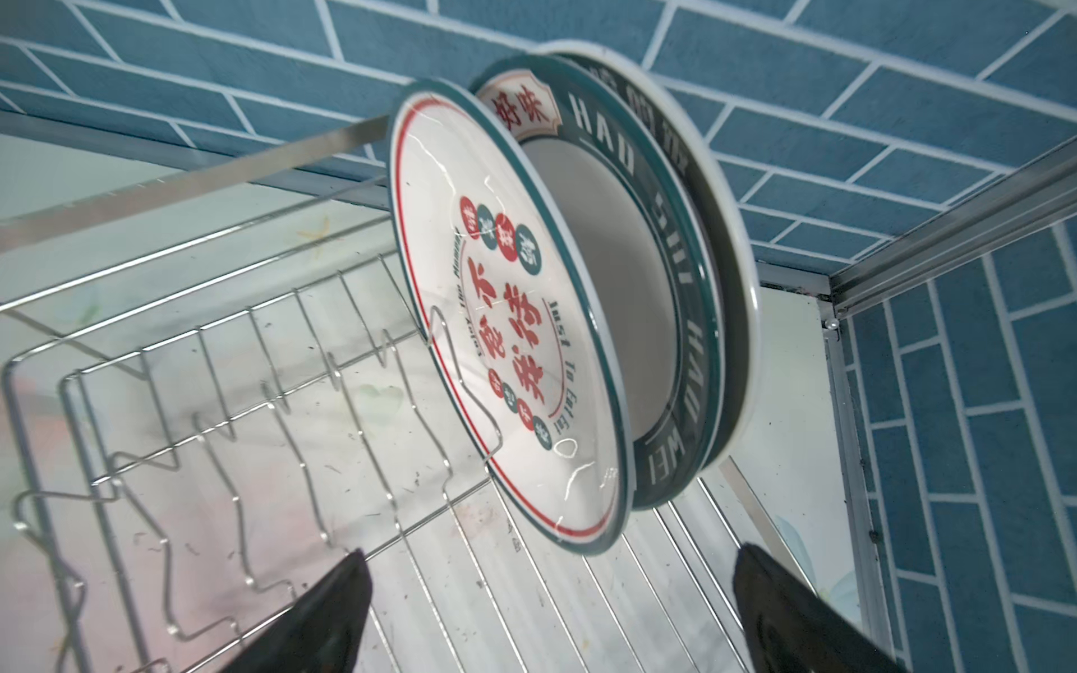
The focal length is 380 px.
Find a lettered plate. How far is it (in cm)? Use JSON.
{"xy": [521, 342], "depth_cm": 18.0}
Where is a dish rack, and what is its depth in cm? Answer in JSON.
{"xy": [252, 440], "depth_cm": 25.3}
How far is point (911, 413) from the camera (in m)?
0.354
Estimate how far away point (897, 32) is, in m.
0.204
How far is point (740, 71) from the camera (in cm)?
22.9
